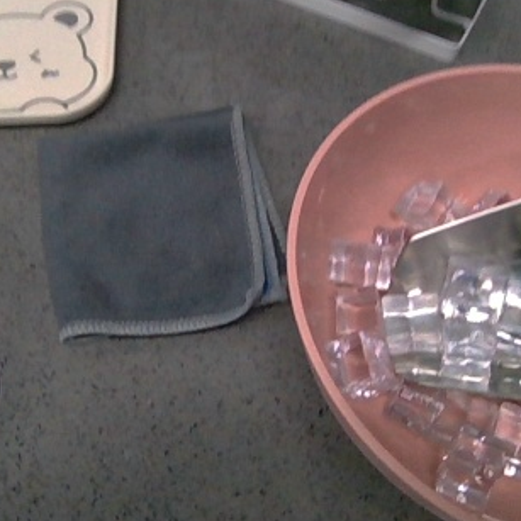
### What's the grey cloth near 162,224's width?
12.3 cm

